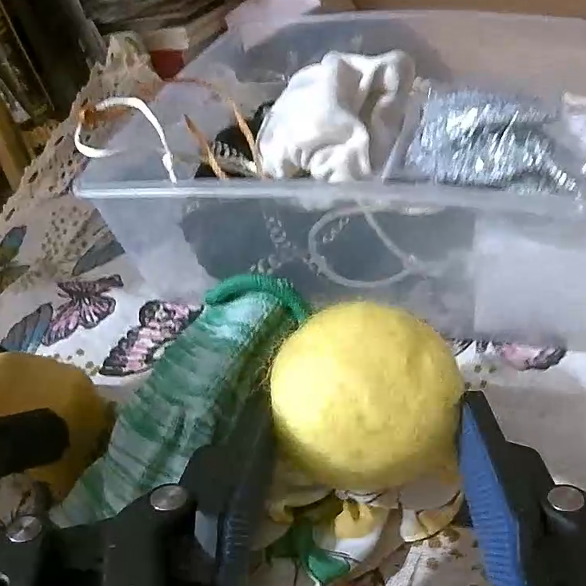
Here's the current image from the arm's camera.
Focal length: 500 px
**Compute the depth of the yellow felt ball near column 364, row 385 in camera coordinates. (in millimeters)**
Around 108 millimeters.

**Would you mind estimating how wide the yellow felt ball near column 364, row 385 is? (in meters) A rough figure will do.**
I'd put it at 0.05 meters.

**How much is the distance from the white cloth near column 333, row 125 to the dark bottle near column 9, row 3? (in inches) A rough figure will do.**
I'd say 10 inches.

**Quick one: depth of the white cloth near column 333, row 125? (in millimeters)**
The depth is 187 millimeters.

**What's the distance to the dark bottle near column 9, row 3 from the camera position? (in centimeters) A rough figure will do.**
It's 22 centimeters away.

